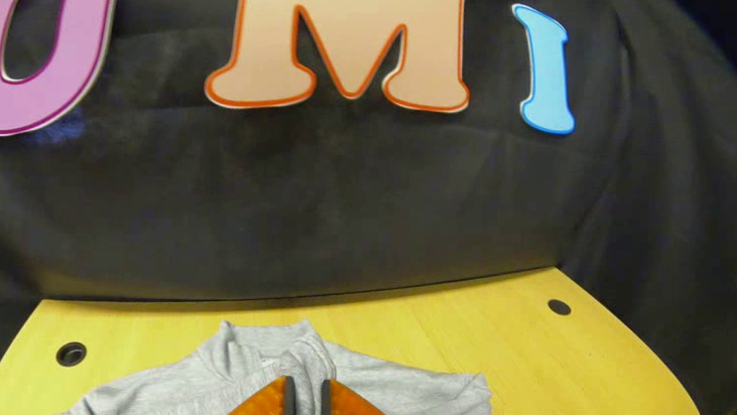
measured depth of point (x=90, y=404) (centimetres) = 17.1
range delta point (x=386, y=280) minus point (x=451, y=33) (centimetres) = 12.2
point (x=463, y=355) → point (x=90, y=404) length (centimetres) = 47.6
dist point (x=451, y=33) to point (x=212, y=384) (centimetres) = 58.6
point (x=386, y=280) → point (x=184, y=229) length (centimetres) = 31.9
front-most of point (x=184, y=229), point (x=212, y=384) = point (x=212, y=384)
